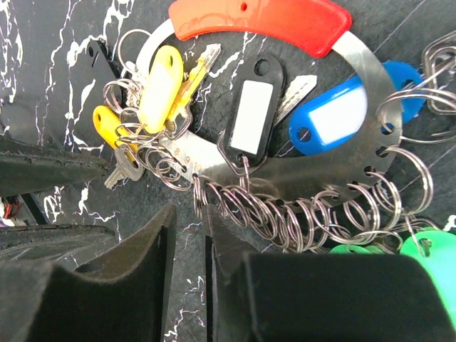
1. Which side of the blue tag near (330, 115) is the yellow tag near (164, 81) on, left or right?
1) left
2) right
1) left
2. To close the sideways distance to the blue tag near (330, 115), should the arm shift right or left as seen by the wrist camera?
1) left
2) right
2) right
